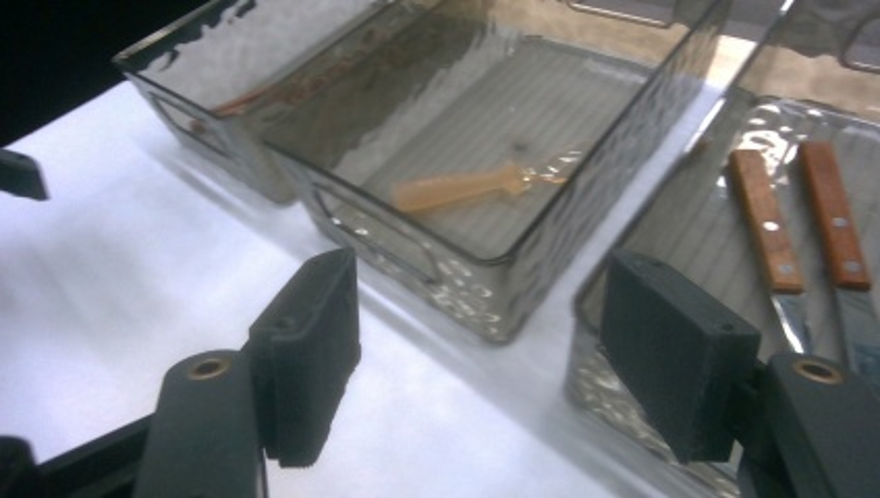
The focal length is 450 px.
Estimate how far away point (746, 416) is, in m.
0.068
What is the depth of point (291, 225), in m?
0.302
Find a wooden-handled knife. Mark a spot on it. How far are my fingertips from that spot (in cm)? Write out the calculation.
Where the fingertips would meet: pixel (475, 275), depth ≈ 11.2 cm
Wooden-handled knife: pixel (829, 202), depth ≈ 23.9 cm
Ahead = object depth - fingertip depth = 23.9 - 11.2 = 12.7 cm
Right of the fingertips ≈ 19.9 cm
Down from the fingertips ≈ -3.1 cm
Distance = √(ahead² + right² + down²) = √(12.7² + 19.9² + (-3.1)²) = 23.8 cm
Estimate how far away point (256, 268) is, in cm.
28.4
